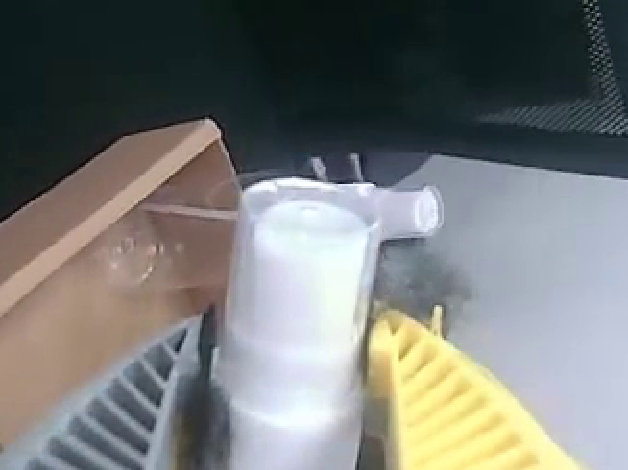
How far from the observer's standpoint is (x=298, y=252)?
0.115 metres

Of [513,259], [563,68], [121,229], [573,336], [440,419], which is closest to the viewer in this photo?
[440,419]

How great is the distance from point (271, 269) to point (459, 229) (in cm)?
155.9

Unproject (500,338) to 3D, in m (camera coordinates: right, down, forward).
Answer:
(0.287, 0.160, 1.344)

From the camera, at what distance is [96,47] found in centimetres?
37.2

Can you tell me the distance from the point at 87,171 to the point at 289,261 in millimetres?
243

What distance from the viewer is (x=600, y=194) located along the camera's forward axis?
1.483 metres

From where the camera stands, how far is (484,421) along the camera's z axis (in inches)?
4.17

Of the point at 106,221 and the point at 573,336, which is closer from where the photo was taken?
the point at 106,221

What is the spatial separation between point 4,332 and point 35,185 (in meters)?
0.058

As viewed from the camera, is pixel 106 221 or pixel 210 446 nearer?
pixel 210 446

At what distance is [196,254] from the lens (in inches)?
12.73

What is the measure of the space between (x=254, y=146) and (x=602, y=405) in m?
0.823

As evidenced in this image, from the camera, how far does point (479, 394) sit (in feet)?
0.362

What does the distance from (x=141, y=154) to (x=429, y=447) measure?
25.2cm

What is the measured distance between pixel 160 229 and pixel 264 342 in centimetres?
22.0

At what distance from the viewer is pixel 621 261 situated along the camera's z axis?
132.5 centimetres

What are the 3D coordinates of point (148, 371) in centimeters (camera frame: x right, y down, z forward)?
(-2.2, 1.8, 11.6)

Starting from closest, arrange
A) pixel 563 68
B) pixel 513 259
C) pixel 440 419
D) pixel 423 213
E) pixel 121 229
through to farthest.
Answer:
pixel 440 419 < pixel 423 213 < pixel 121 229 < pixel 563 68 < pixel 513 259

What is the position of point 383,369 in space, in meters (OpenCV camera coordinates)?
(0.010, 0.019, 0.122)

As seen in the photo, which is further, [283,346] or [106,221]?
[106,221]

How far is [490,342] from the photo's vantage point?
4.441ft

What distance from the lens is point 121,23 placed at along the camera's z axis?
1.273 feet
